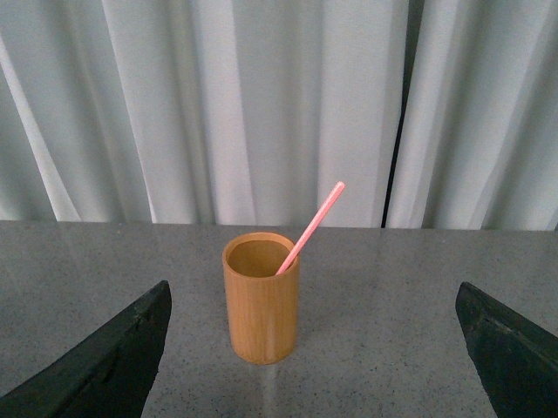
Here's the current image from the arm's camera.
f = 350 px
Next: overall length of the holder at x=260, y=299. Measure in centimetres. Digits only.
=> 14.7
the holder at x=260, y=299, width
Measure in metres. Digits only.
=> 0.073
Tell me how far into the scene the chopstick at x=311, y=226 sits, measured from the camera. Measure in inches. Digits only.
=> 13.2
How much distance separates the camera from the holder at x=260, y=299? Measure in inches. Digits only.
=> 13.2
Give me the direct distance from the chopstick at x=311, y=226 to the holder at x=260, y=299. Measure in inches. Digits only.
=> 3.4
